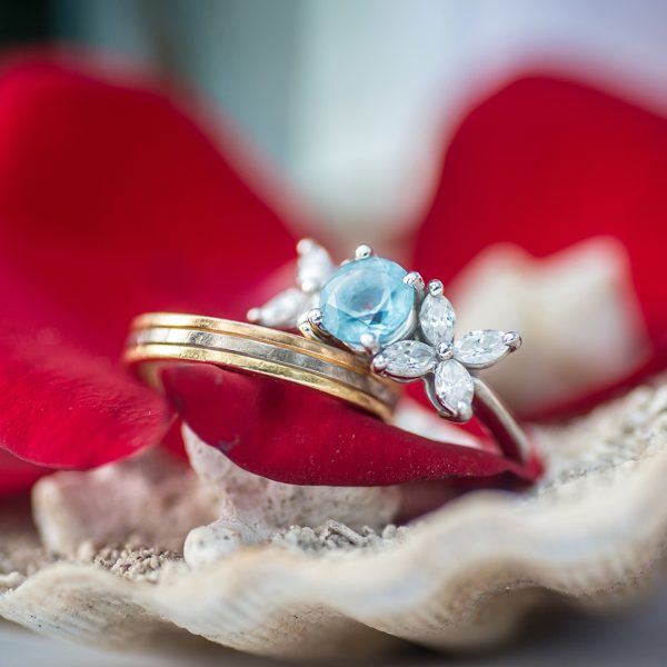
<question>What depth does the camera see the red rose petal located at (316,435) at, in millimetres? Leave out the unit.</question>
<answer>91</answer>
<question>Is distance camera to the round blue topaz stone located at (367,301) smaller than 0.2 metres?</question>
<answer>yes</answer>
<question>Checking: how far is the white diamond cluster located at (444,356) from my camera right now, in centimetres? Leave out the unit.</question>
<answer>9.6</answer>
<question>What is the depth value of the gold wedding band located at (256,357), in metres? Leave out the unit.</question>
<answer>0.094</answer>
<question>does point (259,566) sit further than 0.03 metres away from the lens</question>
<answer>yes</answer>
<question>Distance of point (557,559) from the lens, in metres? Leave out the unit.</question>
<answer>0.079</answer>
